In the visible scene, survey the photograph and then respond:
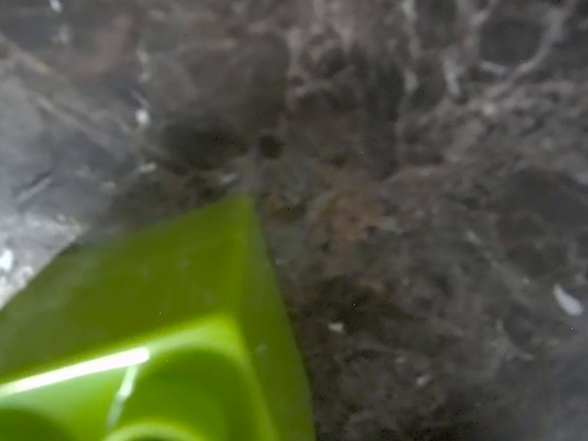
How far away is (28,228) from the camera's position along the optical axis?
7.4 centimetres

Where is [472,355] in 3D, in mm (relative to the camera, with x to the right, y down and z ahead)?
(28, 20, 83)

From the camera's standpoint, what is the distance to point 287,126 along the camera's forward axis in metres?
0.07

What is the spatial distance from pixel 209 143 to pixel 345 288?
0.094 feet

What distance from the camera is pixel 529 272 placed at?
80 millimetres

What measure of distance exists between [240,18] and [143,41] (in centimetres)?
1.3

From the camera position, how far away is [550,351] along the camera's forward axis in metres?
0.08

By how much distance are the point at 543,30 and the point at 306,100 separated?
0.103ft

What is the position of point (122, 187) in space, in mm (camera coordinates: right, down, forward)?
(-25, -4, 73)

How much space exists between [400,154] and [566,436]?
0.06 metres

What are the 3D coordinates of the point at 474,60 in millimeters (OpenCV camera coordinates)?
(23, -19, 72)

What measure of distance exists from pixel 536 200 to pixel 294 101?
3.7 cm

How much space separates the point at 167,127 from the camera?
7.1 centimetres

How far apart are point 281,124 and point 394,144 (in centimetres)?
1.6

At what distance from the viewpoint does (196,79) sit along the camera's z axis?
7.0cm

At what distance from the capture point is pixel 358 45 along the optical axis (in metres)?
0.07

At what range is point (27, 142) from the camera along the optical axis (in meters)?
0.07

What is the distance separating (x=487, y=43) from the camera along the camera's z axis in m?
0.07
